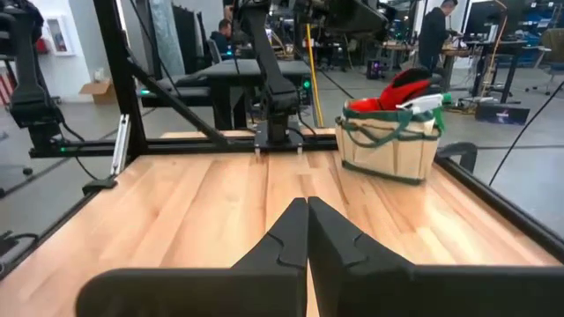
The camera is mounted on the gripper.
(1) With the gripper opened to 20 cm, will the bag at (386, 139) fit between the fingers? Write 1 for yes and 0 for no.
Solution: 1
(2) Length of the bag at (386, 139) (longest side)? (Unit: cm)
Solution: 20 cm
